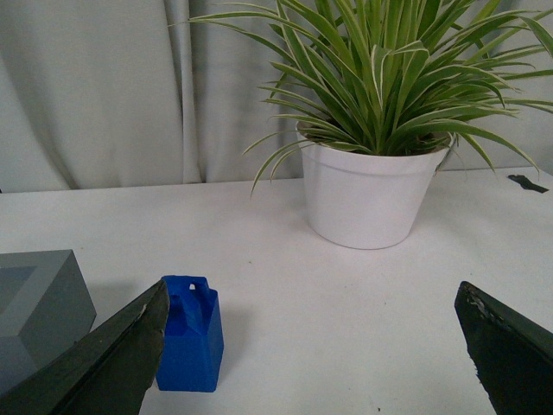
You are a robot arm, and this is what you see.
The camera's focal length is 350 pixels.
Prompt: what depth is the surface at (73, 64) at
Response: about 45.6 centimeters

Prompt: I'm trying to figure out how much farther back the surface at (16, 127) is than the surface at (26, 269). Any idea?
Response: about 21.3 centimeters

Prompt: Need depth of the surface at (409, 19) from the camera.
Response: about 30.6 centimeters

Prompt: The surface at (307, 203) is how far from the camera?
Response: about 45.0 centimeters

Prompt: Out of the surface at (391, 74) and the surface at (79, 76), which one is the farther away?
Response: the surface at (79, 76)

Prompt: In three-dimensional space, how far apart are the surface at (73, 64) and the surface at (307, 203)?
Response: about 36.3 centimeters

